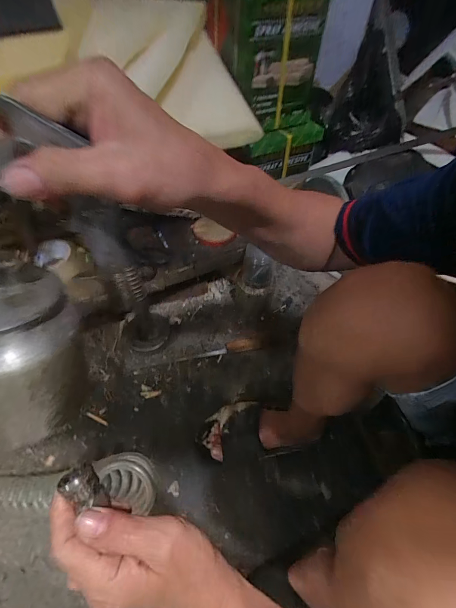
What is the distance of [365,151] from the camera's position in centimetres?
103.5

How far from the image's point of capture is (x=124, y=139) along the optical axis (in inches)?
6.45

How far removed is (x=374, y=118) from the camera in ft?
3.539

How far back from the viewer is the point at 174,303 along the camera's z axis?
33.29 inches

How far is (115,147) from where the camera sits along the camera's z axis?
0.162m

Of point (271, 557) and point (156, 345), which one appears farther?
point (156, 345)

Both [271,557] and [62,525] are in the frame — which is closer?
[62,525]

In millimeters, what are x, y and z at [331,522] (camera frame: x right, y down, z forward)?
(195, 411, 569)

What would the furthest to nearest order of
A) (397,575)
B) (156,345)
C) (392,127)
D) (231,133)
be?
(392,127), (156,345), (231,133), (397,575)

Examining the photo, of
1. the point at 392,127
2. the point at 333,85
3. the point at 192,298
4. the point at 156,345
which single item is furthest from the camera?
the point at 333,85

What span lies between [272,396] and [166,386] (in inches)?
9.69

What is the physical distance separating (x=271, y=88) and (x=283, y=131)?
128 millimetres

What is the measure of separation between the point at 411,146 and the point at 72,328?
970 mm

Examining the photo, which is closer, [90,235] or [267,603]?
[90,235]

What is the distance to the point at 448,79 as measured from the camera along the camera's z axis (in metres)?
1.020

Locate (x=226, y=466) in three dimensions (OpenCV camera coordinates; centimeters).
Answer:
(-0.2, 32.2, 60.0)

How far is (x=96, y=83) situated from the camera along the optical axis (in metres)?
0.156

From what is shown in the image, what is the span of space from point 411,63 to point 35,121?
4.520 feet

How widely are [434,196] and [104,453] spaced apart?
0.674 meters

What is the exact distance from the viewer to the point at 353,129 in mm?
1044

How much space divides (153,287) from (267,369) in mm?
333

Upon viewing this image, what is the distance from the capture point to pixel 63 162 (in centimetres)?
15.8

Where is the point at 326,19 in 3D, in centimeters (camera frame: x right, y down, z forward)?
(26.8, -77.5, 82.4)
